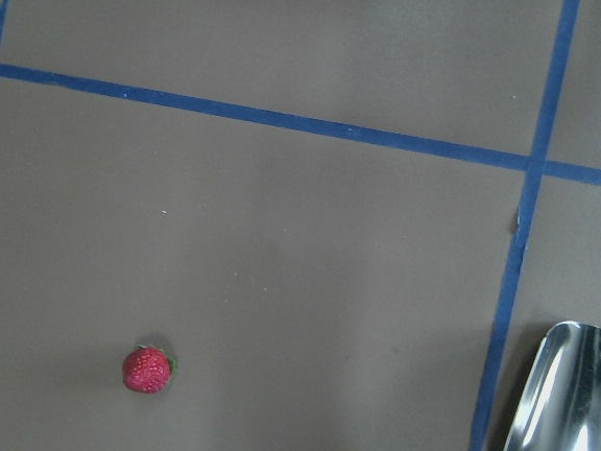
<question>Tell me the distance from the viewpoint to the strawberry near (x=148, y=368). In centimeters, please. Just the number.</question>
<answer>31.8</answer>
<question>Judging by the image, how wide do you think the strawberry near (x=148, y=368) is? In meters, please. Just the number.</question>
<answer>0.032</answer>
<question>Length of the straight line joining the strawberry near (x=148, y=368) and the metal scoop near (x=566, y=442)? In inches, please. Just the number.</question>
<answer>10.4</answer>
